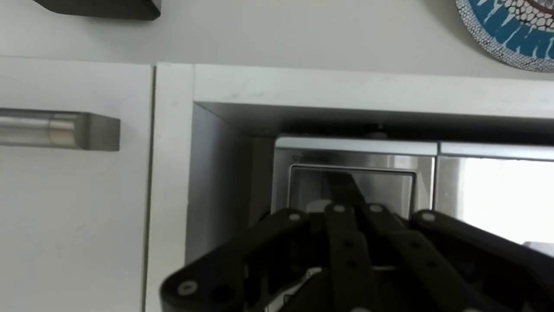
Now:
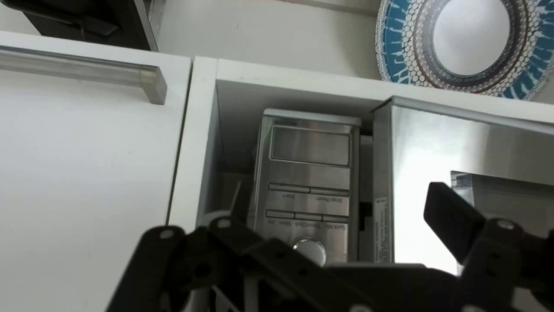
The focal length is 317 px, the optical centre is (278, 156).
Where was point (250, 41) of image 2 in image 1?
out of view
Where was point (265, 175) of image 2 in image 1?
hidden
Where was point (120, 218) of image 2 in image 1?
out of view
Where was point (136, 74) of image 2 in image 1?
[46, 135]
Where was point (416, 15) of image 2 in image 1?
out of view
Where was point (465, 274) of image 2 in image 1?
on the gripper
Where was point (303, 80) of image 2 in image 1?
[337, 89]
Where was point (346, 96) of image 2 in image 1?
[413, 111]
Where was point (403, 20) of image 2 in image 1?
out of view
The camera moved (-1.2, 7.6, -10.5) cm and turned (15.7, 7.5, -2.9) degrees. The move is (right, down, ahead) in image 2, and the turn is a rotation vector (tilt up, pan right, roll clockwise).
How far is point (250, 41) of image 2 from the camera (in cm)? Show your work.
In image 1: out of view, so can't triangulate
Estimated depth ≈ 66.5 cm
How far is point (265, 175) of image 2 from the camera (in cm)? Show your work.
In image 1: hidden, so can't triangulate
Estimated depth ≈ 25.0 cm
